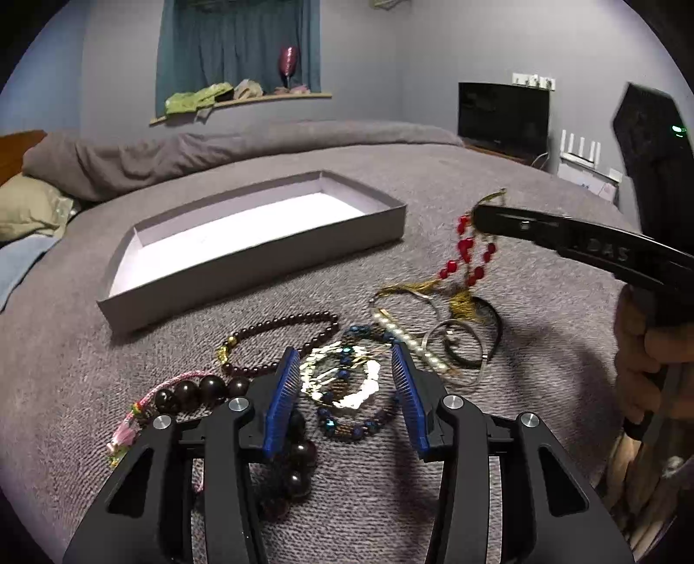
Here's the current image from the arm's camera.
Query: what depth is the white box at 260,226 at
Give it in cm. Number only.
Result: 30.3
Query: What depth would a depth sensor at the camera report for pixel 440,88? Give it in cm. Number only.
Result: 171.2
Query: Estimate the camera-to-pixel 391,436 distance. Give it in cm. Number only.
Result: 11.6
